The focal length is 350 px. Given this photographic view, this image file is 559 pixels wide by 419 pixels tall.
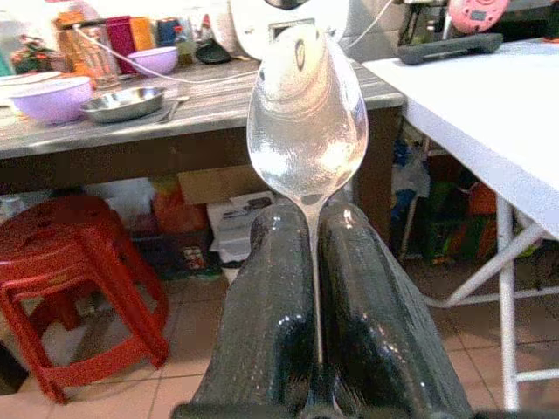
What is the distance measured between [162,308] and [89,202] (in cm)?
40.3

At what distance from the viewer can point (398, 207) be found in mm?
990

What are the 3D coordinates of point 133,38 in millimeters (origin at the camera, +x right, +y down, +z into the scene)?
(-437, -495, 1050)

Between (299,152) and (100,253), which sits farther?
(100,253)

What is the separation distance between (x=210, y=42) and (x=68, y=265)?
71.5 cm

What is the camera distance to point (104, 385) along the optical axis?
3.256 ft

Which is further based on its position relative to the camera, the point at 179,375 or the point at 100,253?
the point at 179,375

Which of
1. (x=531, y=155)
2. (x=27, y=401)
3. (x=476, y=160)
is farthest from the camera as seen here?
(x=27, y=401)

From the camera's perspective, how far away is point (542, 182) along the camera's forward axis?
285 mm

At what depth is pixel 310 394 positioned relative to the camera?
0.219 ft

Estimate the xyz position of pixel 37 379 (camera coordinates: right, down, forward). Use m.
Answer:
(-0.641, 0.461, 0.933)

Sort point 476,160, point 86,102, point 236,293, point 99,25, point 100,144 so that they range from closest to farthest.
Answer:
point 236,293 → point 476,160 → point 100,144 → point 86,102 → point 99,25

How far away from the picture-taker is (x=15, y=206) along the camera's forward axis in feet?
3.85

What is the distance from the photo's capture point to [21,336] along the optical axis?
2.848ft

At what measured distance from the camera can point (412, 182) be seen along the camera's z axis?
0.94m

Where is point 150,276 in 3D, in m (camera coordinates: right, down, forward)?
(-0.406, 0.225, 1.112)

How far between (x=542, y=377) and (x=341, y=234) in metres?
0.91

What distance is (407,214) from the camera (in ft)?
3.32

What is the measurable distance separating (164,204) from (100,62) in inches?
19.62

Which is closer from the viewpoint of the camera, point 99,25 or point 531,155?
point 531,155

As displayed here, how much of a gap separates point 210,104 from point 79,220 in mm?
488

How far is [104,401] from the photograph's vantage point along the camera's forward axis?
3.118 feet

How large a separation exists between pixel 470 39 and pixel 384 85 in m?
0.28
